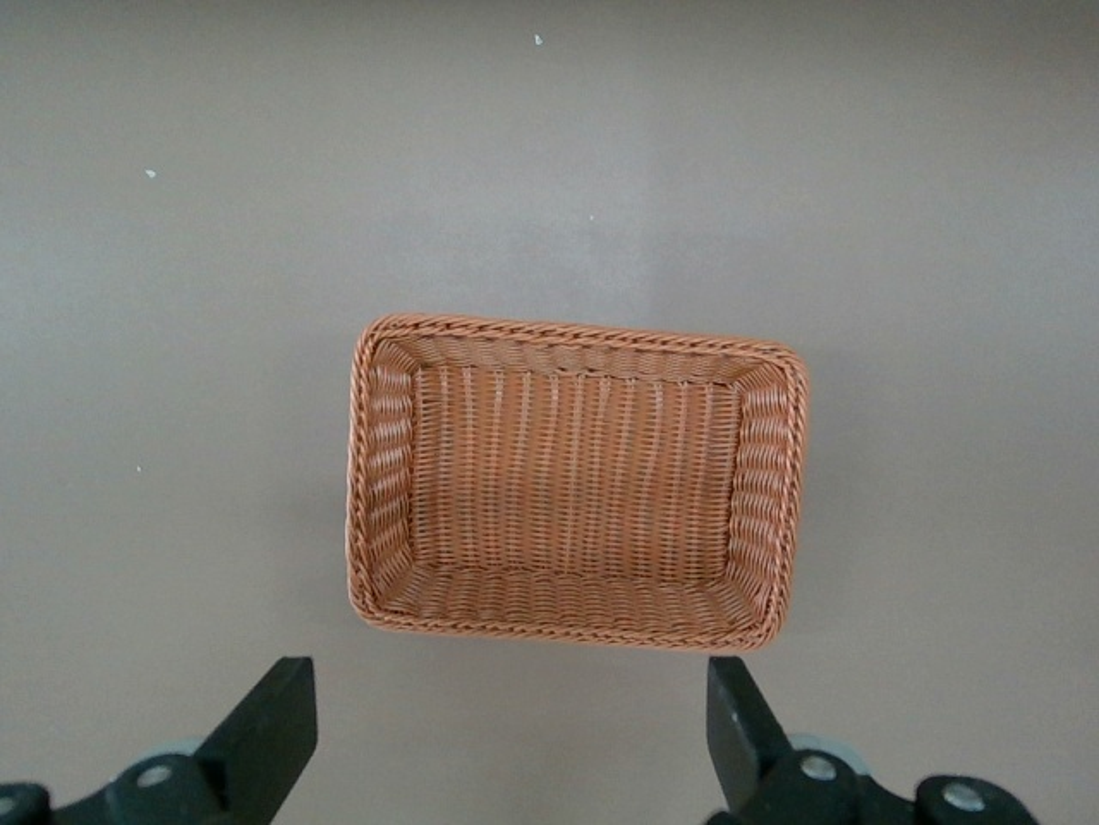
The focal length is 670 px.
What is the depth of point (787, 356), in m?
0.494
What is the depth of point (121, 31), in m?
0.525
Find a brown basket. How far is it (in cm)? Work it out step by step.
Pixel: (558, 480)
Edges: (349, 467), (796, 498)
Apparent size = sqrt((796 - 349)**2 + (498 - 467)**2) = 448 px
Real size ~ 33.9 cm
Depth = focal length * real size / apparent size = 670 * 33.9 / 448 = 50.7 cm
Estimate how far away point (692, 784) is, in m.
0.592
